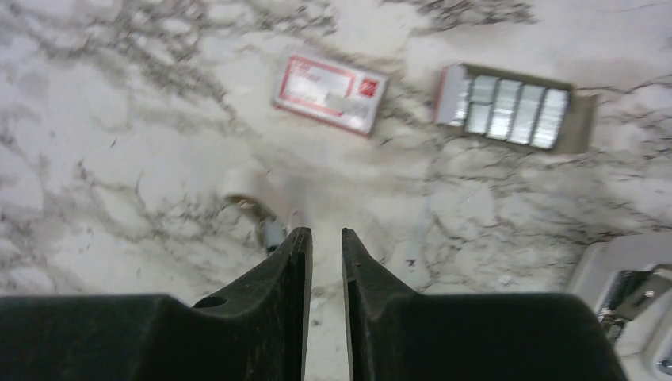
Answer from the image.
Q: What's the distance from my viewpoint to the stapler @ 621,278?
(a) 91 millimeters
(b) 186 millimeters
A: b
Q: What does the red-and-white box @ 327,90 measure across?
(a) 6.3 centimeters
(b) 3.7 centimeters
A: b
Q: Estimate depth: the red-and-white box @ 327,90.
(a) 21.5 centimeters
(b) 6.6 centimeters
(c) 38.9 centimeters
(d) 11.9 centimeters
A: a
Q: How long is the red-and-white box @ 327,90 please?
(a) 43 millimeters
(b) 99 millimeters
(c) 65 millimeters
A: c
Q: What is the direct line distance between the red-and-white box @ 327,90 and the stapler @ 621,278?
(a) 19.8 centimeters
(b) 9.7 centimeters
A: a
